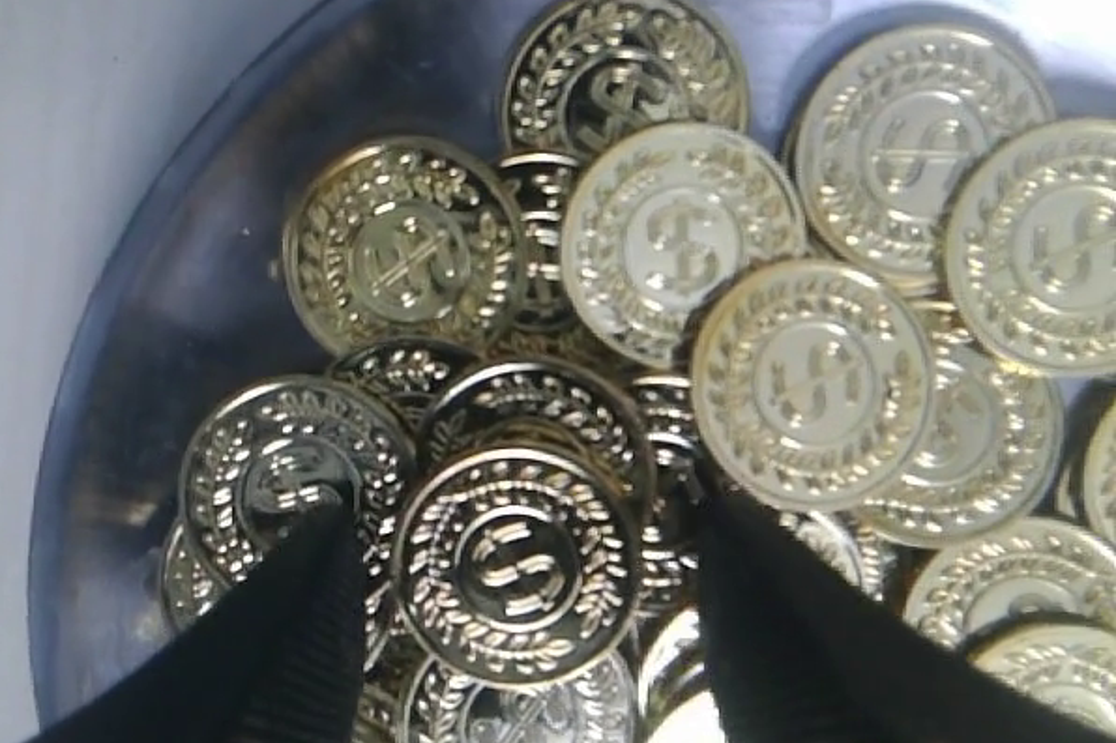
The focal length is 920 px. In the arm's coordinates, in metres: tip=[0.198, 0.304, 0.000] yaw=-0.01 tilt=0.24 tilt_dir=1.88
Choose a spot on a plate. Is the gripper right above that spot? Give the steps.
Plate: pixel (201, 234)
Spot straight below the gripper: (528, 549)
Error right in the image ≈ -0.046 m
Error up in the image ≈ 0.043 m
Image right, in the arm's axes = (cos(yaw), sin(yaw)) = (cos(-0.01), sin(-0.01)) = (1.000, -0.010)
Image up, in the arm's axes = (-sin(yaw), cos(yaw)) = (0.010, 1.000)
Move = error right × image right + error up × image up = -0.046 × (1.000, -0.010) + 0.043 × (0.010, 1.000) = (-0.046, 0.043) m
Goal = tip + move = (0.198, 0.304) + (-0.046, 0.043) = (0.152, 0.347) m
Distance to move = √((-0.046)² + 0.043²) = 0.063 m
Lined up (within 0.02 m)? 0.063 ≥ 0.02, so no
